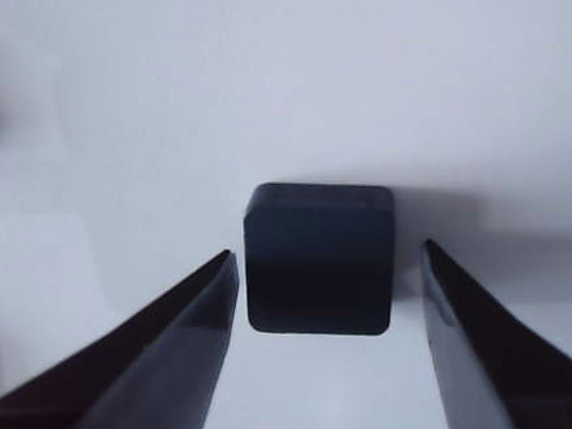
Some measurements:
Width-wise, the navy-blue square wooden cube at (319, 240) comes in at 3 centimetres.
